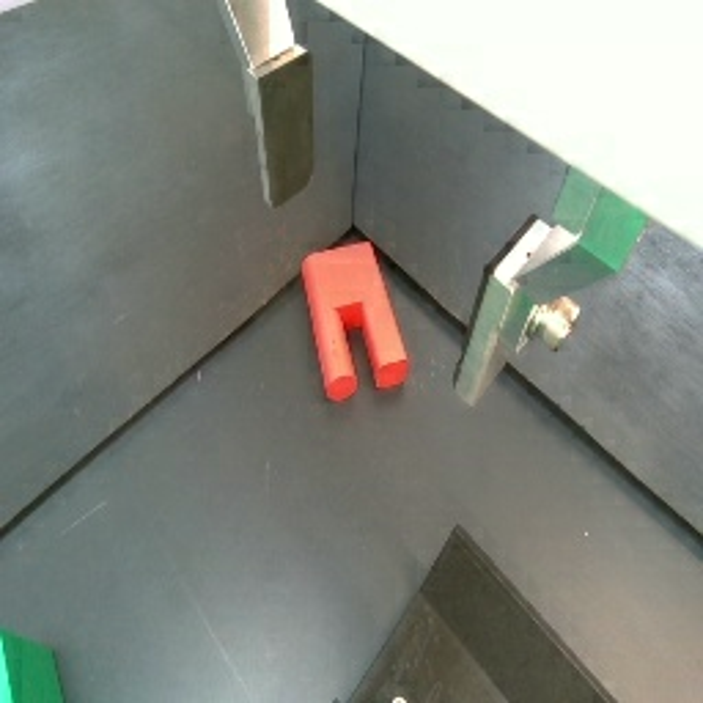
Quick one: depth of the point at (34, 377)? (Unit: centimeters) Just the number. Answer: 28.3
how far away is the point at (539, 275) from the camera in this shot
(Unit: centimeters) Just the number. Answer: 10.2
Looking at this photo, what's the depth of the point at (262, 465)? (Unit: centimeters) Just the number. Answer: 30.7
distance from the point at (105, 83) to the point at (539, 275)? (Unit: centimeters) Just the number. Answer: 31.6
